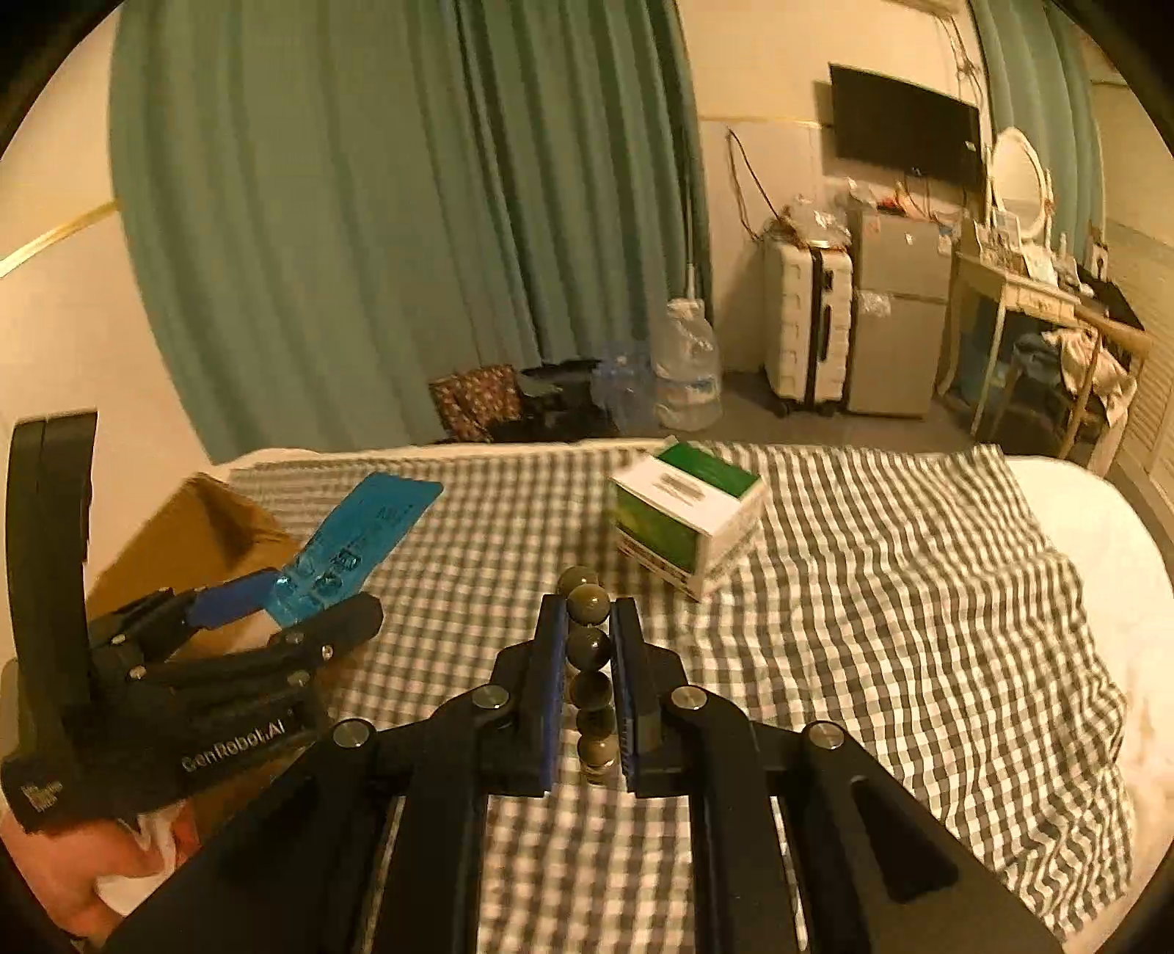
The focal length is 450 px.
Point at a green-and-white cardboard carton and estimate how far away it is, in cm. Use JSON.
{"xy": [687, 514], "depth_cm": 29.0}
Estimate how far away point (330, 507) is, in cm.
47.3
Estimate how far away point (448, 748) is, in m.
0.063
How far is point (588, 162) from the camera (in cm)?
150.3
